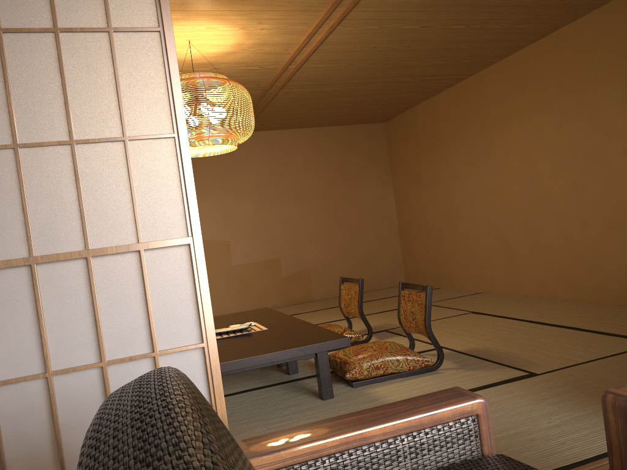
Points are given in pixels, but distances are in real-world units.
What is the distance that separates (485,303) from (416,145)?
2.70 meters

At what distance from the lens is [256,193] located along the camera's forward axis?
7627 millimetres

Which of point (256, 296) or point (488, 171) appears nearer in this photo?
point (488, 171)

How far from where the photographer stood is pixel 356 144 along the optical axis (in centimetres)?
812

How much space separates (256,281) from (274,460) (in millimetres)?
6499

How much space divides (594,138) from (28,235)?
4.65 m

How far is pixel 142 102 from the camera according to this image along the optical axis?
208 cm

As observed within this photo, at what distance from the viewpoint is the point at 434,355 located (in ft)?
12.6

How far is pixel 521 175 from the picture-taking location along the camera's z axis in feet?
18.4

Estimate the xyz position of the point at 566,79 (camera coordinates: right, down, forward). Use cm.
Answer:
(228, -150, 489)

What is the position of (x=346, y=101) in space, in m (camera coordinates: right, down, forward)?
(0.40, -1.75, 6.55)

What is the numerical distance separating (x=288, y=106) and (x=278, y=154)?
139cm

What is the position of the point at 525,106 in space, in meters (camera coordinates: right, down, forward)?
(2.12, -1.39, 5.41)

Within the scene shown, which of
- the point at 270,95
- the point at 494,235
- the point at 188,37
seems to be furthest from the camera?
the point at 494,235

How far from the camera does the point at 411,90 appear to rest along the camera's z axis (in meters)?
6.47

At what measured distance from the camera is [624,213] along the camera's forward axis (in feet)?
14.8

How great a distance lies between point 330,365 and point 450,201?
3882mm

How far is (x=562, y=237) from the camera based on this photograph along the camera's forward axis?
519 centimetres

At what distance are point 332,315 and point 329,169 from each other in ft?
8.41

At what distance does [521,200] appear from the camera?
18.6ft

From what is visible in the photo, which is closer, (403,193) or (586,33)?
(586,33)

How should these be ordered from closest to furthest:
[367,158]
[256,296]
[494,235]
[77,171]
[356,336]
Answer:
1. [77,171]
2. [356,336]
3. [494,235]
4. [256,296]
5. [367,158]

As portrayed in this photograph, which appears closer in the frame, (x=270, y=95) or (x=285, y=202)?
(x=270, y=95)
